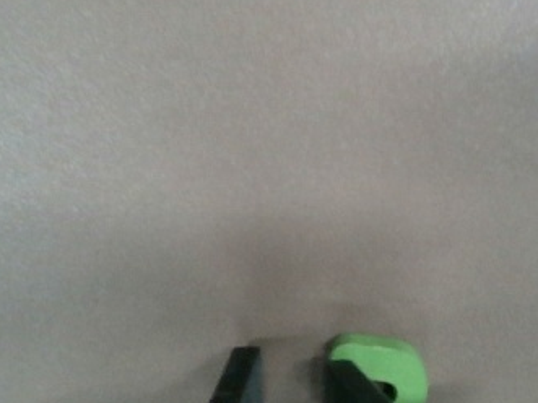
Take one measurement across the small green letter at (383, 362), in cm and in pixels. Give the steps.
Real span ≈ 2.4 cm
Opposite edges: (346, 335), (426, 394)
Span in the image = √((426 − 346)² + (394 − 335)²) = 99 px
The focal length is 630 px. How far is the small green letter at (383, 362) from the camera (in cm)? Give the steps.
Depth = focal length × real span / span in the image = 630 × 2.4 / 99 = 15.3 cm
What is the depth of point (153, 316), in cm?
15.8
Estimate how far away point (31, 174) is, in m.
0.15
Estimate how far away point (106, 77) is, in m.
0.15
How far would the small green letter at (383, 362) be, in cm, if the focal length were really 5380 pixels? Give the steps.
Depth = focal length × real span / span in the image = 5380 × 2.4 / 99 = 130.4 cm
